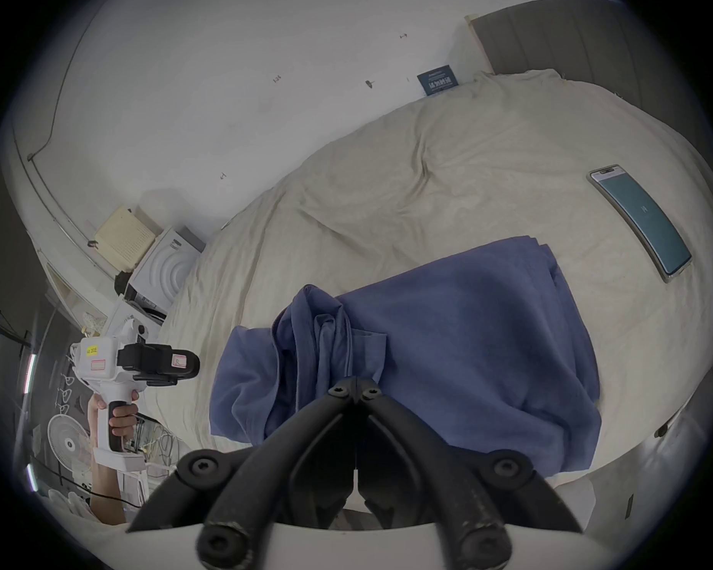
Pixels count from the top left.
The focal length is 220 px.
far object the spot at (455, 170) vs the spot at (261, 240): The spot at (261, 240).
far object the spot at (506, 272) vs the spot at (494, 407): The spot at (506, 272).
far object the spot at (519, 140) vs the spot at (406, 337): The spot at (519, 140).
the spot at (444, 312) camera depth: 152 millimetres.
